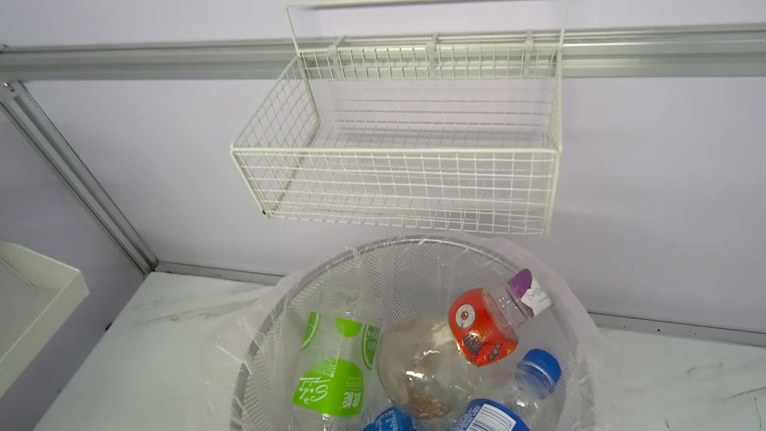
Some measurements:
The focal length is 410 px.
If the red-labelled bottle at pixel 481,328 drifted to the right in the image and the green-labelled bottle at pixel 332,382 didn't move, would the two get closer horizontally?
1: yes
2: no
2: no
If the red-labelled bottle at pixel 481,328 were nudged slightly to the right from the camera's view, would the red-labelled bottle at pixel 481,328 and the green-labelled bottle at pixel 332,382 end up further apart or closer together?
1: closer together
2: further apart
2: further apart
